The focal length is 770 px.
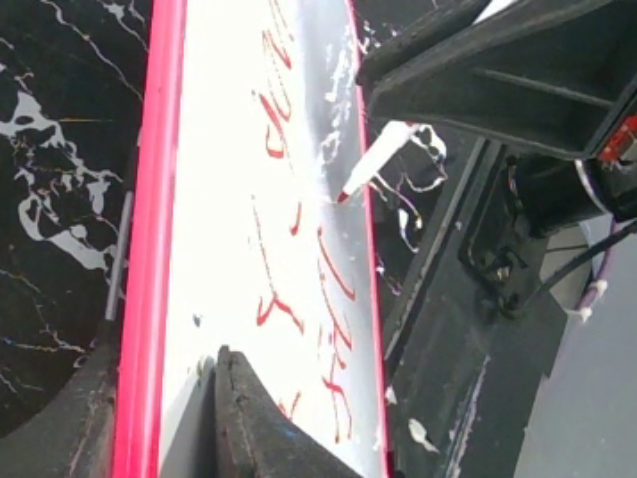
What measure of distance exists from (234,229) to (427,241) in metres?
0.375

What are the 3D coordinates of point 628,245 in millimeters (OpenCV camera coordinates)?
(266, 7, 730)

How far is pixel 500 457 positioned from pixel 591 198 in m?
0.190

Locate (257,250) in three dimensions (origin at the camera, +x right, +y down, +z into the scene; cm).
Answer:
(-1.5, 0.3, 18.9)

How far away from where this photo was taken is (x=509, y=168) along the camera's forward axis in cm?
61.0

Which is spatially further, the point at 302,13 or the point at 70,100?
the point at 70,100

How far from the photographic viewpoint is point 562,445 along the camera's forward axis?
58.0cm

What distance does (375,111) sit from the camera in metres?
0.280

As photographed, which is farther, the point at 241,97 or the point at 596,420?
the point at 596,420

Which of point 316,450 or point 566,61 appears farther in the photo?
point 566,61

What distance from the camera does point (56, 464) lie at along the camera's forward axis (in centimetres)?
8.4

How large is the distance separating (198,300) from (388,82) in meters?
0.157

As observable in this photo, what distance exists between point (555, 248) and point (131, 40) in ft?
1.236

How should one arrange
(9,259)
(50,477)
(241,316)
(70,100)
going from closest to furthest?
(50,477), (241,316), (9,259), (70,100)

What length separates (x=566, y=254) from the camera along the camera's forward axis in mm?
649

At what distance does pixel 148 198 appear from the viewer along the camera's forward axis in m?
0.129

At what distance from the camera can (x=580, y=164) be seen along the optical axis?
567 millimetres

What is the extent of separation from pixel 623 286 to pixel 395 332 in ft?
0.977

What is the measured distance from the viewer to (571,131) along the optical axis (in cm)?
29.2

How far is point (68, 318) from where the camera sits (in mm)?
339

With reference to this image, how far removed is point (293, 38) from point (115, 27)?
0.166m

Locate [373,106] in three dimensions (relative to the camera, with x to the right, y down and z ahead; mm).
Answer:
(18, -46, 278)

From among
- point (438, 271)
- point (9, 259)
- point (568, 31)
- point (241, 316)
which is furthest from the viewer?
point (438, 271)
